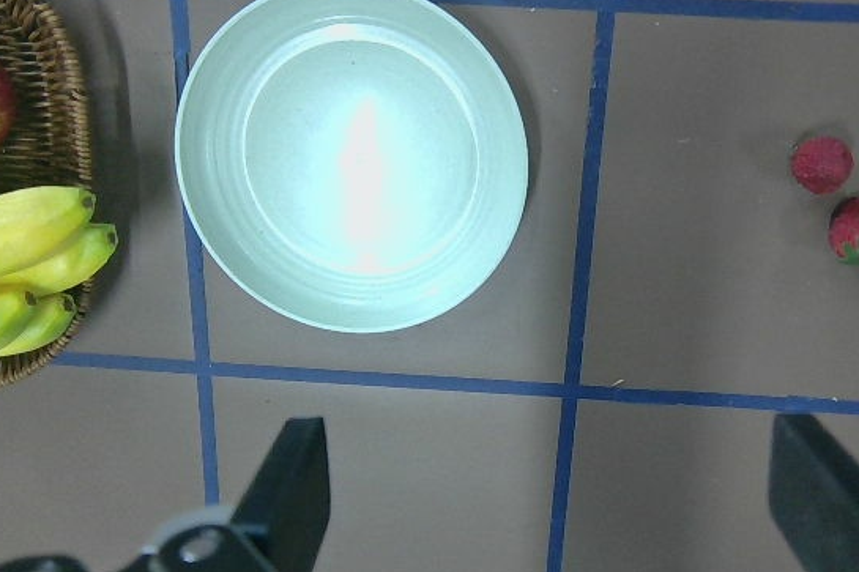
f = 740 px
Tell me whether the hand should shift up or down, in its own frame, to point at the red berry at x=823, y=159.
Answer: up
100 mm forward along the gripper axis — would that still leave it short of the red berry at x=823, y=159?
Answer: yes
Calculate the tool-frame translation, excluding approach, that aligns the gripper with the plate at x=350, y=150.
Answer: left 102 mm and up 40 mm
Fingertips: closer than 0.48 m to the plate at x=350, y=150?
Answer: yes
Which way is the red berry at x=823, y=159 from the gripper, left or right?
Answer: right
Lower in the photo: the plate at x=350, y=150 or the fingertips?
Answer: the fingertips
